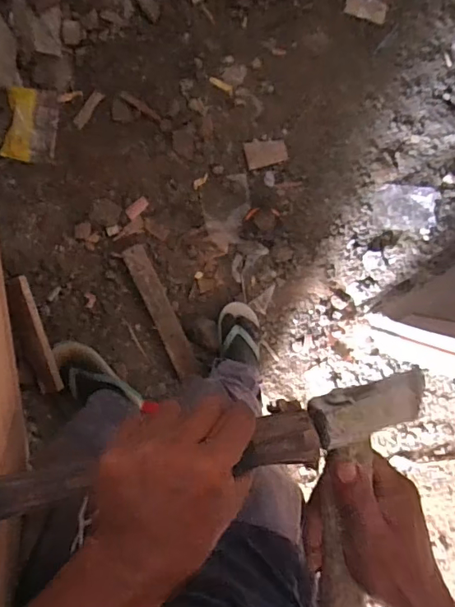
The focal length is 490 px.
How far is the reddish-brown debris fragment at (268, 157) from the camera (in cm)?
119.0
